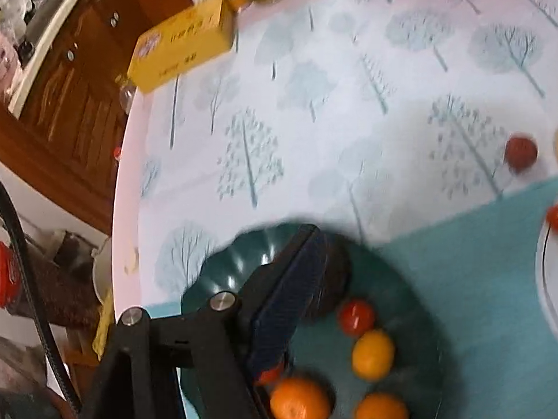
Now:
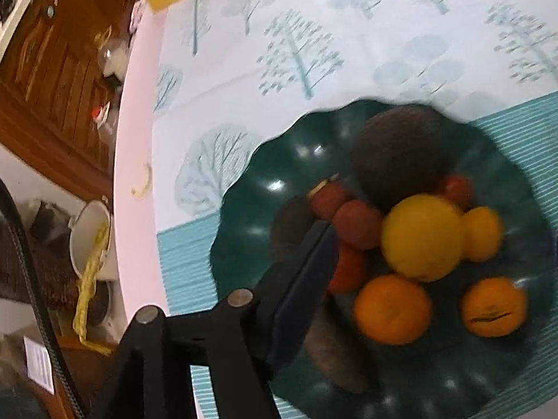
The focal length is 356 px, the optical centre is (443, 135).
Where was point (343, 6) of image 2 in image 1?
[292, 105]
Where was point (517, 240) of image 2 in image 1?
[410, 363]
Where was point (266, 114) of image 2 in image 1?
[221, 218]
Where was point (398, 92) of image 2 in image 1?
[328, 206]
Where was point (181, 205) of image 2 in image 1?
[160, 287]
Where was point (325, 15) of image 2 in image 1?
[275, 116]
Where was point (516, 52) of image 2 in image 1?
[452, 157]
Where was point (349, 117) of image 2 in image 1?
[276, 236]
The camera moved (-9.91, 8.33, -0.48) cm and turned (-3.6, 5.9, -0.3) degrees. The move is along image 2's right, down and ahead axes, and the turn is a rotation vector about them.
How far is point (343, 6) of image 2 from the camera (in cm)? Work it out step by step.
Match in image 1: (292, 105)
Lens distortion: too large to triangulate
Depth ~ 36.0 cm
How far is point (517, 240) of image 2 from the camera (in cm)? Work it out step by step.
Match in image 1: (410, 363)
Lens distortion: too large to triangulate
Depth ~ 23.9 cm
